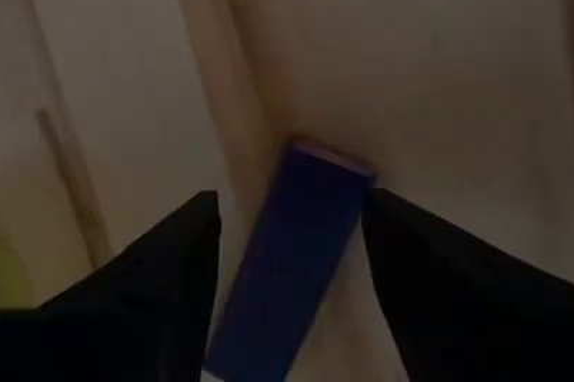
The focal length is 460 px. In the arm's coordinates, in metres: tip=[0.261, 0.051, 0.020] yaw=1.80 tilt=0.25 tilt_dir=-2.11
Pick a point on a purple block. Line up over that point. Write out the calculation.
Purple block: pixel (290, 261)
Where the gripper would land: (298, 190)
Offset right in the image ≈ -0.002 m
Offset up in the image ≈ -0.020 m
Image right, in the arm's axes = (cos(yaw), sin(yaw)) = (cos(1.80), sin(1.80)) = (-0.227, 0.974)
Image up, in the arm's axes = (-sin(yaw), cos(yaw)) = (-0.974, -0.227)
Move = offset right * image right + offset up * image up = -0.002 * (-0.227, 0.974) + (-0.020) * (-0.974, -0.227) = (0.020, 0.003) m
Goal = tip + move = (0.261, 0.051) + (0.020, 0.003) = (0.281, 0.054) m
Length of the move = sqrt(0.020^2 + 0.003^2) = 0.02022 m
Lined up before moving (within 0.02 m)? 0.02022 >= 0.02, so no
